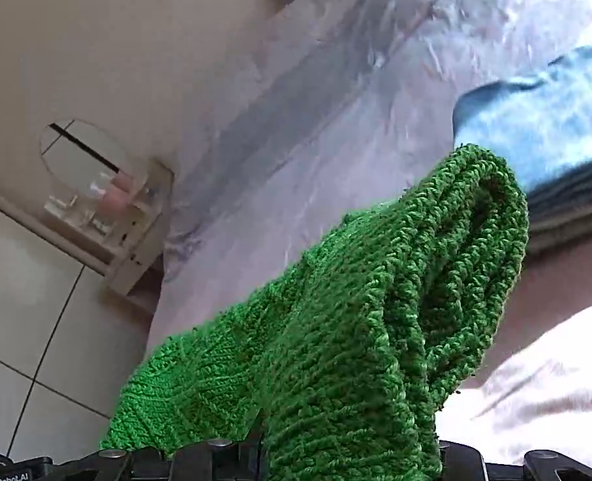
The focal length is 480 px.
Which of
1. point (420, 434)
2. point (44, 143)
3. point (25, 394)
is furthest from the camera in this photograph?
point (44, 143)

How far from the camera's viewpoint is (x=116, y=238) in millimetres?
2492

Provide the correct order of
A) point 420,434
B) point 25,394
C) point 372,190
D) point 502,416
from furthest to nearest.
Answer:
point 25,394
point 372,190
point 502,416
point 420,434

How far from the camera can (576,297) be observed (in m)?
0.416

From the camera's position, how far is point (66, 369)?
210.5 centimetres

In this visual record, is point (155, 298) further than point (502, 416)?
Yes

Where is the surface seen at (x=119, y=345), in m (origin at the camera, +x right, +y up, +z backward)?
(-0.947, -0.535, -2.424)

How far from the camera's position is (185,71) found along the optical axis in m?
2.022

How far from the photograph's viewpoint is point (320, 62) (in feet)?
4.688

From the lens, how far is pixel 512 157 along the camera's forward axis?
1.577 ft

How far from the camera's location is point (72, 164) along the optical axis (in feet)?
7.498

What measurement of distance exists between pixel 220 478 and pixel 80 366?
239.9 cm

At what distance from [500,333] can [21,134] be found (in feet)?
7.919

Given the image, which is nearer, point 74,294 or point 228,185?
point 228,185

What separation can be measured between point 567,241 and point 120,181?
225.9 cm

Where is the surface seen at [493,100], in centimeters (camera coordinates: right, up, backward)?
(25.0, 18.7, -57.7)

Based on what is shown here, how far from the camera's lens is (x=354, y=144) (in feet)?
3.491

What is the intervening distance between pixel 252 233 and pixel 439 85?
584 mm

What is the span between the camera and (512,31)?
0.798 metres

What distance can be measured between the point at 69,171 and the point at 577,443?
2487mm

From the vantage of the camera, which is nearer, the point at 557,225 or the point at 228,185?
the point at 557,225

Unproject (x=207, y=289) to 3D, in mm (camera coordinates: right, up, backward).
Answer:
(-231, -125, -1257)

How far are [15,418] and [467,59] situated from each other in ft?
6.880
